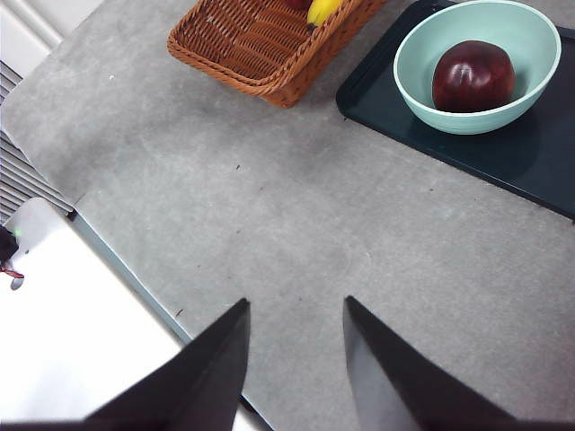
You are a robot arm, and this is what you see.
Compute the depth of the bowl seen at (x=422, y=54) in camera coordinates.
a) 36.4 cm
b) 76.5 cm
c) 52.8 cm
a
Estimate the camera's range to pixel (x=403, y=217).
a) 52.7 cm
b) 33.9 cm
b
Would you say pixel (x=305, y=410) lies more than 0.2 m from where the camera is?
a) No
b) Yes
b
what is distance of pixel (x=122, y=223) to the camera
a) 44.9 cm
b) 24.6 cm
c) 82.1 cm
a
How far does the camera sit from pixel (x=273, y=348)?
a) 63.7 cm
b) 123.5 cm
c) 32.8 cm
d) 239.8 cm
c
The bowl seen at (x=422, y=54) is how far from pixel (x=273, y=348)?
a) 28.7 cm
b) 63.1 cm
a
